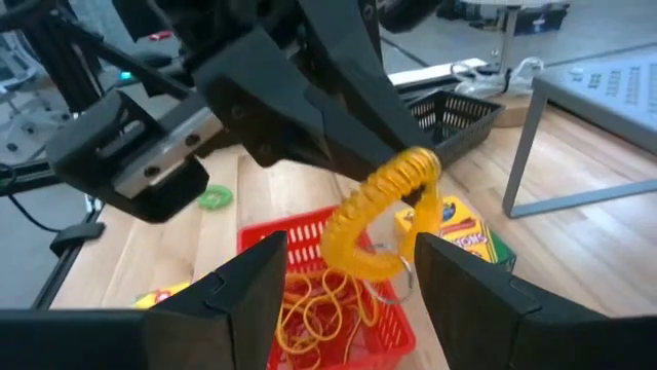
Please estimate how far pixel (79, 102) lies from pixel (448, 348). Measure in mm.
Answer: About 596 mm, straight-line.
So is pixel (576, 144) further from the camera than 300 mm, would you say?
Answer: yep
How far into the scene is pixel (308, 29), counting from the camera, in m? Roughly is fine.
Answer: I'd say 0.12 m.
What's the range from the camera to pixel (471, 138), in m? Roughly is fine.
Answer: Roughly 0.45 m.
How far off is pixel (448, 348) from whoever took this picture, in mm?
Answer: It's roughly 84 mm from the lens.
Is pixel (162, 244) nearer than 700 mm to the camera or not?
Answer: yep
